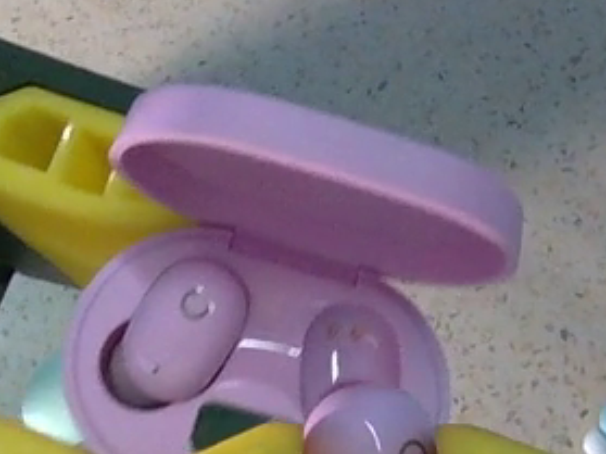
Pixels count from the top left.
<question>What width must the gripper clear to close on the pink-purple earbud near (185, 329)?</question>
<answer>0.6in</answer>
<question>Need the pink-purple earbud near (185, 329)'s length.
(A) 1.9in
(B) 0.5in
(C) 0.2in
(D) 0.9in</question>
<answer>(D) 0.9in</answer>
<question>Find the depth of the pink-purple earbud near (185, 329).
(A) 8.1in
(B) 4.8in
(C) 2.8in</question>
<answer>(B) 4.8in</answer>
